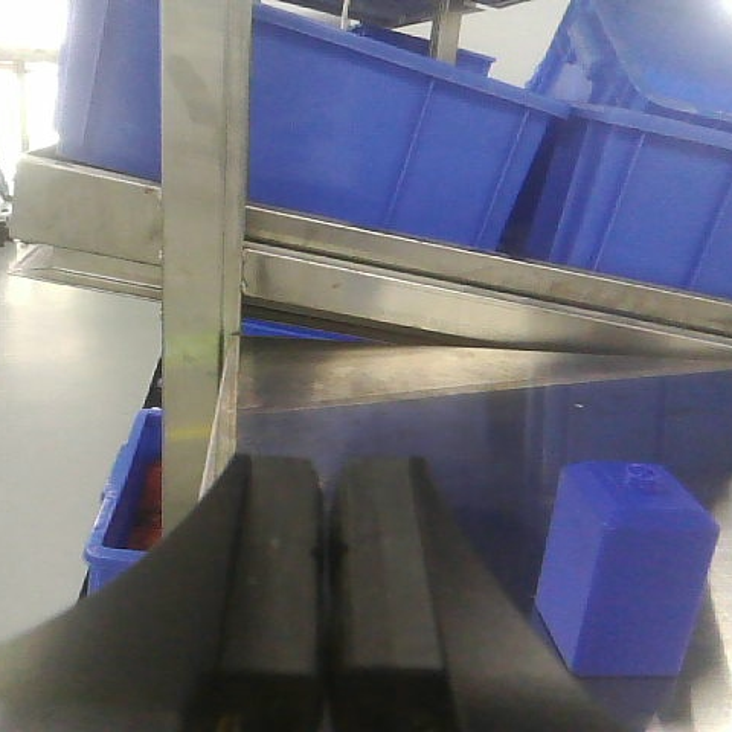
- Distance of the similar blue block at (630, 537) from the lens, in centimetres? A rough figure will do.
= 28
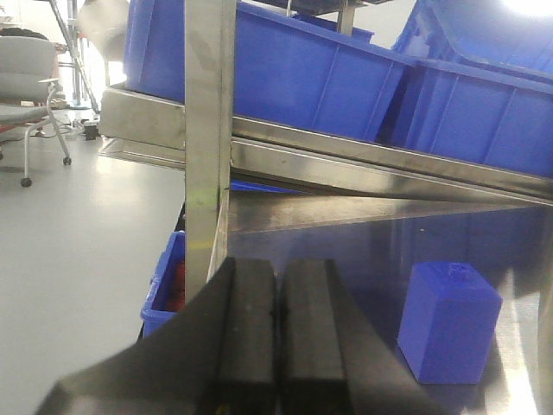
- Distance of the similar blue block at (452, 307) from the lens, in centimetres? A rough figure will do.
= 28
